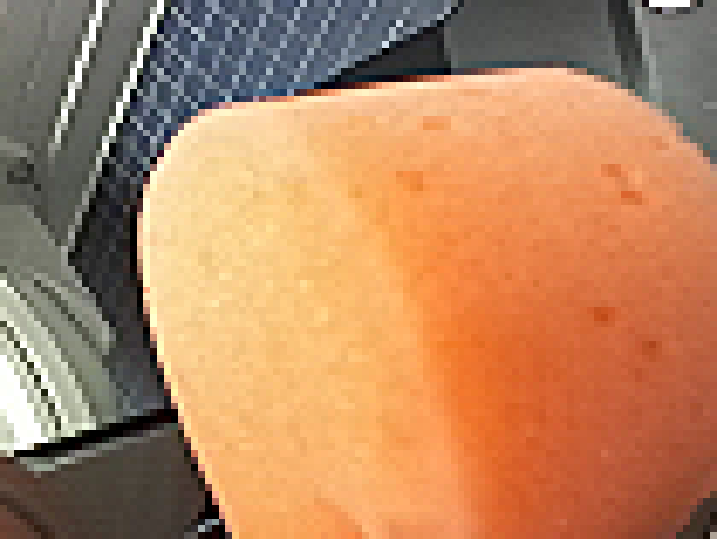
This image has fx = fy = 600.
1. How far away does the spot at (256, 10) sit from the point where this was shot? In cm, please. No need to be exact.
93 cm
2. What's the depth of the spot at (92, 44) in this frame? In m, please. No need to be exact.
1.03 m
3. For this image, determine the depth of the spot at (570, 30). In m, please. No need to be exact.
0.45 m
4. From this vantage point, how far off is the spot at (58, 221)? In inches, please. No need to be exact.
47 in
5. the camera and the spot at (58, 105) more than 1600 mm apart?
no
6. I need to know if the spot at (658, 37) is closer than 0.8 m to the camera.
yes
